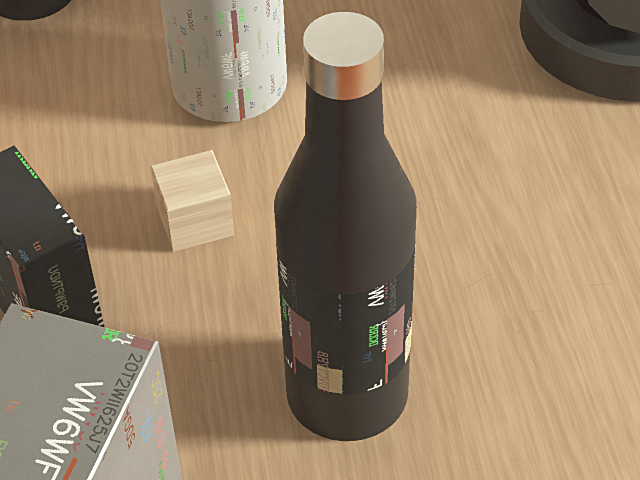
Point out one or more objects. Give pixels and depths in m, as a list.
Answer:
- box (41,248): 0.677 m
- cube (193,200): 0.766 m

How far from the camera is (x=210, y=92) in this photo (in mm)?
825

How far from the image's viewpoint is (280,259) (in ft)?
2.085

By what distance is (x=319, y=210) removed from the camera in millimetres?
596

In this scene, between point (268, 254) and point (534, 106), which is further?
point (534, 106)

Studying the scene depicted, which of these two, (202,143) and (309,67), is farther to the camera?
(202,143)

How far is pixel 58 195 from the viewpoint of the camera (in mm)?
816

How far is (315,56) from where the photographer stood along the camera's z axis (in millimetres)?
547

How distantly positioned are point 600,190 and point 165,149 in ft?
0.795

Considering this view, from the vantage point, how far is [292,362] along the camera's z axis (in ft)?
2.245

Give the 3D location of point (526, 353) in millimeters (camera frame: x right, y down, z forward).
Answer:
(103, 57, 742)

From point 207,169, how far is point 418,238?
11.8 centimetres

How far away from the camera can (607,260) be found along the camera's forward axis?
2.555 ft

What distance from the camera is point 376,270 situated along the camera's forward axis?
2.018ft

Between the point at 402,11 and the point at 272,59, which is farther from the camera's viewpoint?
the point at 402,11

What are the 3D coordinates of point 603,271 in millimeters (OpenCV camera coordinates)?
(148, 16, 774)

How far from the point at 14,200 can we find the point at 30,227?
0.019 meters

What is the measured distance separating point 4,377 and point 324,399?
0.204 m
